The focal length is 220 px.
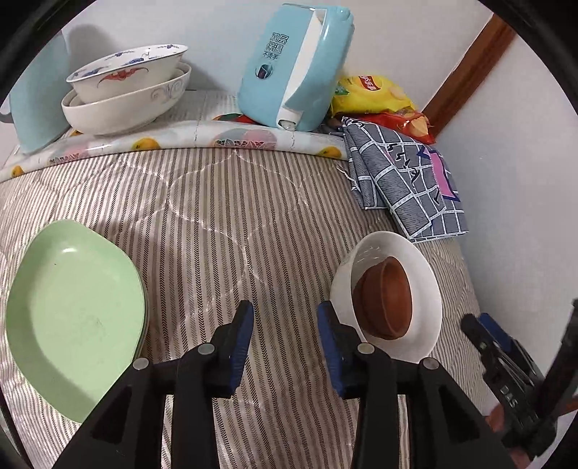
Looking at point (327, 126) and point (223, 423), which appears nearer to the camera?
point (223, 423)

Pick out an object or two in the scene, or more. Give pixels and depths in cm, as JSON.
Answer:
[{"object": "light blue kettle", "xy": [296, 65], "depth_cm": 19.9}, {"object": "brown bowl", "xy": [385, 299], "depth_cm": 16.6}, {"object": "white bowl", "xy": [426, 289], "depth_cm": 19.2}, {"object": "folded checked cloth", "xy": [405, 180], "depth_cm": 23.9}]

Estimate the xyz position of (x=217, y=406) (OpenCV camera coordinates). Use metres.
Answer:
(-0.052, 0.120, 0.134)

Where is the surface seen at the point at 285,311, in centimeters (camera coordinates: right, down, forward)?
(0.0, 5.4, 18.9)

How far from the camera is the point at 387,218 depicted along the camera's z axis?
0.291 metres

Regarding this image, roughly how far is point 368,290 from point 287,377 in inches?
3.85

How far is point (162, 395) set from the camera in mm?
62

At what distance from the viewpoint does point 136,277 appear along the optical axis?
121mm

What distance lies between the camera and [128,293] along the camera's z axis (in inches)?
4.65

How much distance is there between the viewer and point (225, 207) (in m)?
0.216

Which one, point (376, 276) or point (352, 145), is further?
point (352, 145)

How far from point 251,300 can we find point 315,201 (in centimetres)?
14.1

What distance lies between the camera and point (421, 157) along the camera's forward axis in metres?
0.297

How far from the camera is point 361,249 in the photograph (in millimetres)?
173

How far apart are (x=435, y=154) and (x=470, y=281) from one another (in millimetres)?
264

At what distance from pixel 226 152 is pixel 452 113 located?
58.7cm

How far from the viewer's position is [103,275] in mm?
131

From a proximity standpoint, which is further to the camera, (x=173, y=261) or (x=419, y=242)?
(x=419, y=242)
